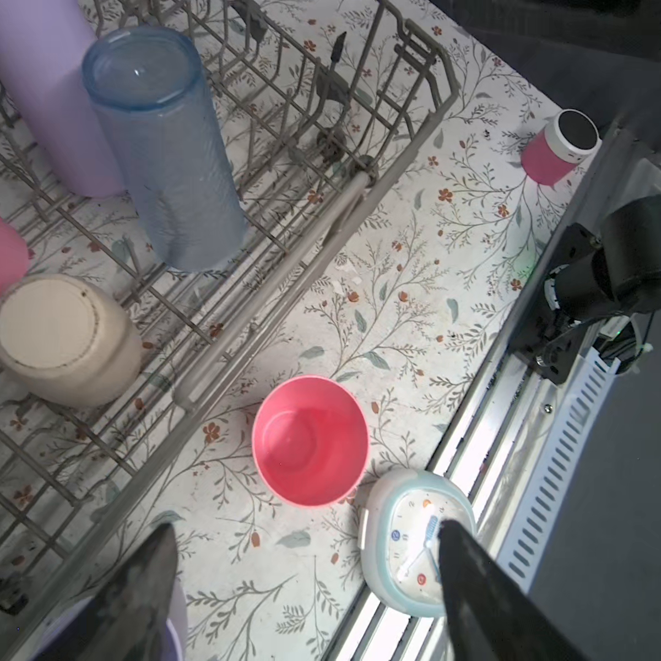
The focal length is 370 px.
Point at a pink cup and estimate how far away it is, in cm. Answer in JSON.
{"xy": [308, 430], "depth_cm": 34.1}
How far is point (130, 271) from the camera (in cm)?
35.0
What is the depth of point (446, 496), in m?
0.319
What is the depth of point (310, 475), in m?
0.312
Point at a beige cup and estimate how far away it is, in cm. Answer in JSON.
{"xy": [66, 340], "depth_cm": 19.2}
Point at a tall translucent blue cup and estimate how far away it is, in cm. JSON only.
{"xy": [143, 70], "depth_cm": 20.9}
